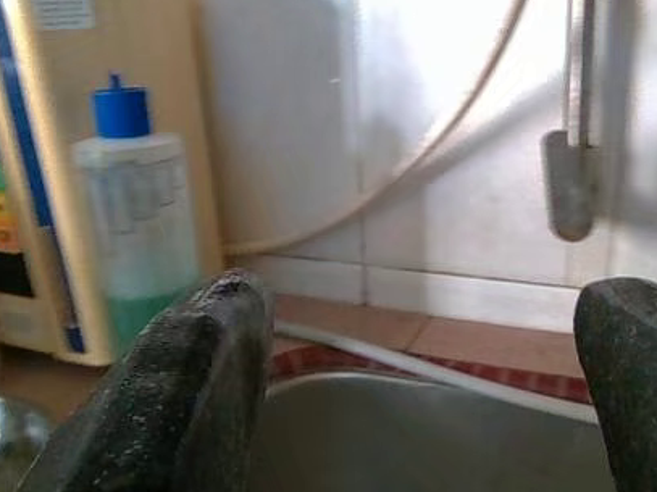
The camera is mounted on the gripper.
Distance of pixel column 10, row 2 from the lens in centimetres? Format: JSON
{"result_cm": 36.0}
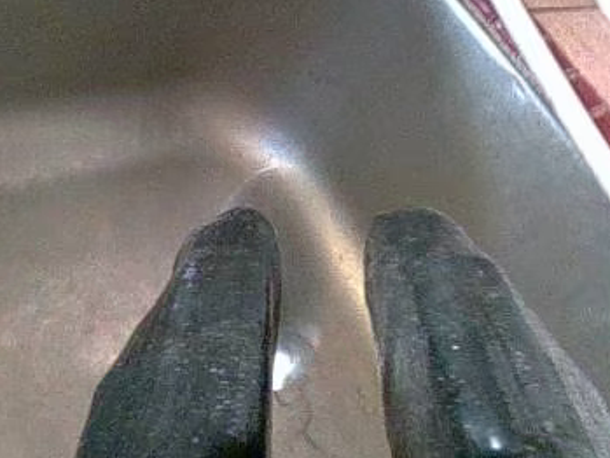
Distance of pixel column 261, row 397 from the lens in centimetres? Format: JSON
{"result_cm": 6.2}
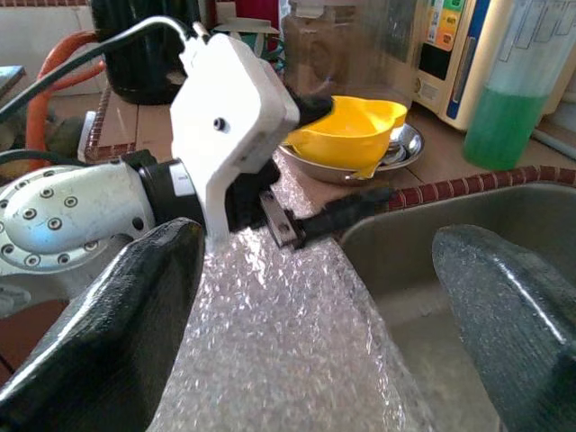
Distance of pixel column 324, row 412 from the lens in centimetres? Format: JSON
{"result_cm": 16.8}
